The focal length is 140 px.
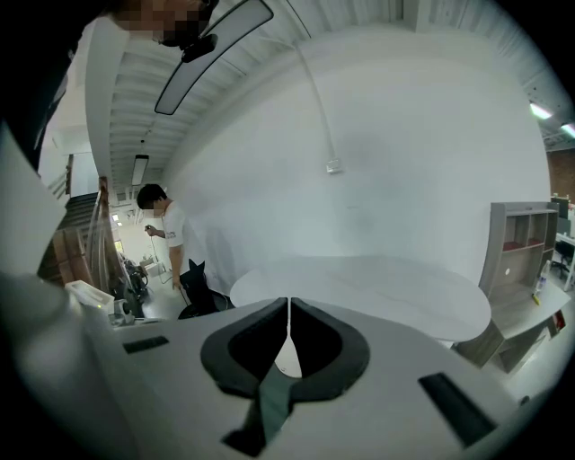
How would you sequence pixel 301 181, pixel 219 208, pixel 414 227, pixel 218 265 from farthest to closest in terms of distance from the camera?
pixel 218 265 > pixel 219 208 > pixel 301 181 > pixel 414 227

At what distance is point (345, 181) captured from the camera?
749 millimetres

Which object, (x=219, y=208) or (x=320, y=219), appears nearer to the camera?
(x=320, y=219)

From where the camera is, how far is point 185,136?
60.36 inches

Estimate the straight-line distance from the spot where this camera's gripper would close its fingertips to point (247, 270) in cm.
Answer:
138.6

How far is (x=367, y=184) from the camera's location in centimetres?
69.1

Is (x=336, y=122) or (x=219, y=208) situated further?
(x=219, y=208)

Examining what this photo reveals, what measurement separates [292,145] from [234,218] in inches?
33.93

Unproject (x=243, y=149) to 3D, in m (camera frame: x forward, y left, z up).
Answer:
(1.054, 0.392, 0.700)

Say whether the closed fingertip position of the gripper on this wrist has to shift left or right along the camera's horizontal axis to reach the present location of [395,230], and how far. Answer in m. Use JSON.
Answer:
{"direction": "right", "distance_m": 0.623}

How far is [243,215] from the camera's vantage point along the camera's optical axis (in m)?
1.22

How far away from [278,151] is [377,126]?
0.67 metres

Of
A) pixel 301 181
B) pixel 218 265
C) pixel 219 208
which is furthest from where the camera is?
pixel 218 265

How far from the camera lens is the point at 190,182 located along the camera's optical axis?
63.92 inches

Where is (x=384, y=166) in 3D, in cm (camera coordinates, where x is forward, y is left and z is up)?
(62.1, -53.3, 34.9)

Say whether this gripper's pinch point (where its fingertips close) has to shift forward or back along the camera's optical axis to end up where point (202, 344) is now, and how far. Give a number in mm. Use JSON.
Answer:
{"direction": "back", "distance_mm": 64}

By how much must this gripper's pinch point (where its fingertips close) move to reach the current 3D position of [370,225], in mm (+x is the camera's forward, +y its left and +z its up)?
(625, -490, 80)

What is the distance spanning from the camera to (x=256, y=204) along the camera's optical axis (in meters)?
1.11

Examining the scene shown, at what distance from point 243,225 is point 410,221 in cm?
127.3

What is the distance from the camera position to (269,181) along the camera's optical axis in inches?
39.50

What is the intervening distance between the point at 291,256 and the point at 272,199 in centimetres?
47.2

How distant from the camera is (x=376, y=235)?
28.54 inches

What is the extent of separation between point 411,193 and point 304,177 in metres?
0.65

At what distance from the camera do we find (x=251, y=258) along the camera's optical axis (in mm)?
1293

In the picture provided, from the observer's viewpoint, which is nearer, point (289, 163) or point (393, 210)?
point (393, 210)

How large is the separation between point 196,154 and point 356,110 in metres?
1.84

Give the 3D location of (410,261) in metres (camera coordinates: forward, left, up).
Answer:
(0.636, -0.720, -0.192)
